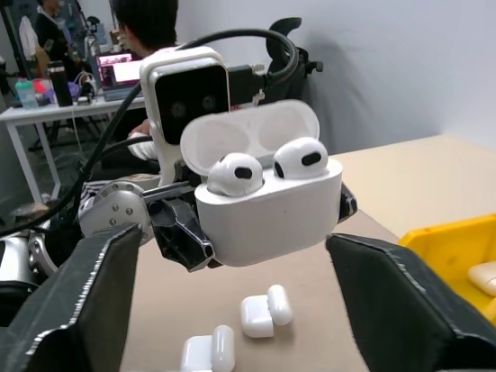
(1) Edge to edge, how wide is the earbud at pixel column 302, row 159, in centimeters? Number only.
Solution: 1.9
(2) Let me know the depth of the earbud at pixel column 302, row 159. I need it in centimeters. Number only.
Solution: 12.8
